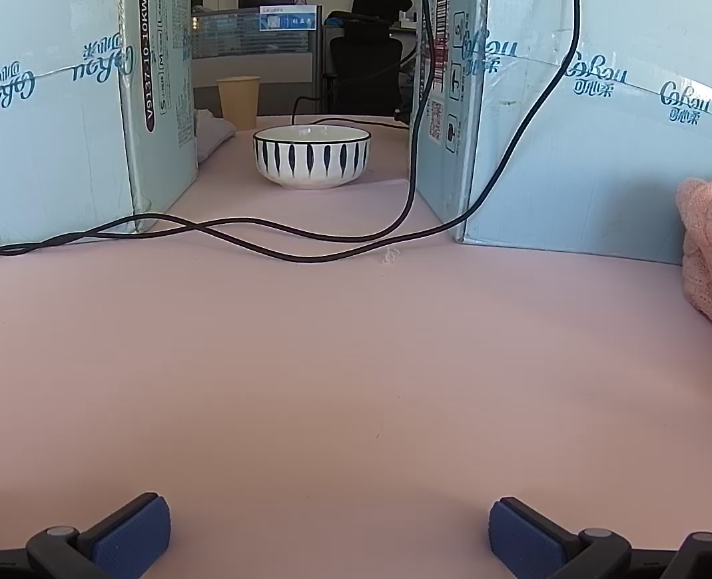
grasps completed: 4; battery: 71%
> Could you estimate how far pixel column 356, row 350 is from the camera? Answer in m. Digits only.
0.226
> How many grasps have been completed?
4 grasps have been completed.
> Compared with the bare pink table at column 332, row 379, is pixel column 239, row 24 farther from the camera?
yes
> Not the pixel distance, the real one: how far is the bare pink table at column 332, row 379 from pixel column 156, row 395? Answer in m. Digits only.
0.074
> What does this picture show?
A gripper's view of a pink tabletop with a patterned bowl sitting between two light blue boxes and black cables running across in front of it.
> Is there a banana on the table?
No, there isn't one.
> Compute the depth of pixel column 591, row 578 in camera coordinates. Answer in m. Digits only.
0.064
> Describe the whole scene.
Two dark gripper jaws with blue pads reach in over a mostly clear pink surface. Farther back, a white bowl with dark blue marks sits between light blue boxes, with black cables in front and a tan cup behind it. An office area with a dark chair is visible in the background, and a fuzzy pink item is at the right edge.
